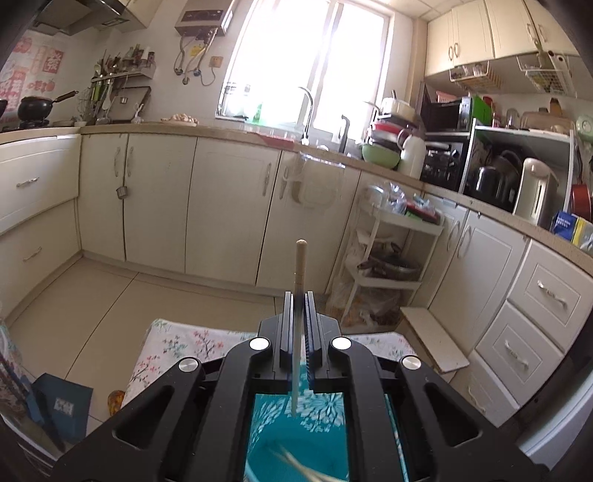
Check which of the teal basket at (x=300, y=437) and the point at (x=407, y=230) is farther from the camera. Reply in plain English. Looking at the teal basket at (x=300, y=437) and the point at (x=407, y=230), the one further back is the point at (x=407, y=230).
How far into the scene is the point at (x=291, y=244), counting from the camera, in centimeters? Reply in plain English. The point at (x=291, y=244) is at a depth of 106.6 cm.
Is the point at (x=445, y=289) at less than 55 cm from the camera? no
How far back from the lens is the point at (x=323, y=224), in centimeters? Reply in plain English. In camera coordinates, the point at (x=323, y=224) has a depth of 104.5 cm.
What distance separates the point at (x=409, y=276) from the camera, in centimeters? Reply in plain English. From where the picture was taken, the point at (x=409, y=276) is about 90.3 cm away.
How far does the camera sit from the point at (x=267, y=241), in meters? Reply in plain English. The point at (x=267, y=241) lies at roughly 1.047 m from the camera.
